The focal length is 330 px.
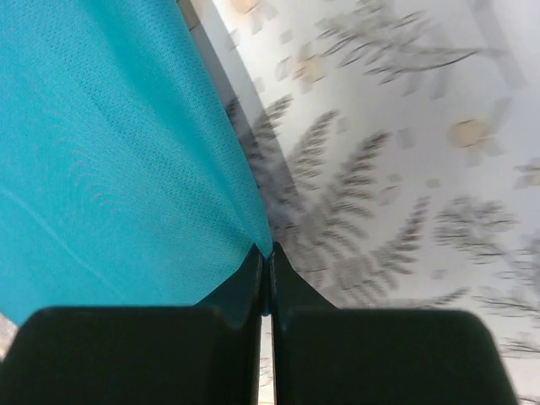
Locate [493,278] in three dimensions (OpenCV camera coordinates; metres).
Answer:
(0.087, 0.028, 0.127)

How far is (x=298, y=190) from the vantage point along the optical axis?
13.8cm

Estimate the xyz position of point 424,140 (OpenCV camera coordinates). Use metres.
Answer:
(0.054, -0.023, 0.115)

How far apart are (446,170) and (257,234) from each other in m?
0.074

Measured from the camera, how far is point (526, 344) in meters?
0.134

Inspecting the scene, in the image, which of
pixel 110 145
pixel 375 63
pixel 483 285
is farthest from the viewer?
pixel 110 145

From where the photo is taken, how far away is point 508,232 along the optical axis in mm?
119

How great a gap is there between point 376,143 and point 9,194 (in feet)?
0.646

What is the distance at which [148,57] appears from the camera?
12.5cm

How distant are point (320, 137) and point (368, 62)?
0.099 feet

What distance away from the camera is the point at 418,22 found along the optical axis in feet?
0.332

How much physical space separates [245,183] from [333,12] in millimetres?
67

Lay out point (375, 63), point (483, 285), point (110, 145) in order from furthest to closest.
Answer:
point (110, 145) → point (483, 285) → point (375, 63)

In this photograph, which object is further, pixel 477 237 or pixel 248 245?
pixel 248 245

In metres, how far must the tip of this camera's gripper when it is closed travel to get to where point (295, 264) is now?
0.016

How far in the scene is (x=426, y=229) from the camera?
0.419 ft

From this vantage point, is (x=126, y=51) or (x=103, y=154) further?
(x=103, y=154)

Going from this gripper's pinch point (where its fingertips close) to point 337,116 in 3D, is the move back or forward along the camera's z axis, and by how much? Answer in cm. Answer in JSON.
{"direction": "back", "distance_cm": 2.9}

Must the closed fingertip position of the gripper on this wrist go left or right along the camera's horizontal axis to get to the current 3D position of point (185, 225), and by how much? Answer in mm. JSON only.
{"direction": "left", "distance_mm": 39}

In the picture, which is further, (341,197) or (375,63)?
(341,197)

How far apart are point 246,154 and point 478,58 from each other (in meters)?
0.086

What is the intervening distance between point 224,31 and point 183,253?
0.101 meters

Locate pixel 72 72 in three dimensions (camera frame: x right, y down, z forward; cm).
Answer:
(-8.5, -5.7, 14.1)

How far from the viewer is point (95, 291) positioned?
20.1 centimetres

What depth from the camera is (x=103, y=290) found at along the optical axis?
19.8 centimetres

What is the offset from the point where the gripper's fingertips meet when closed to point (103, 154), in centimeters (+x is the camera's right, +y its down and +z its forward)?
(-7.7, -4.3, 0.5)

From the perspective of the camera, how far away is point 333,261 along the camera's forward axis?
0.482 feet
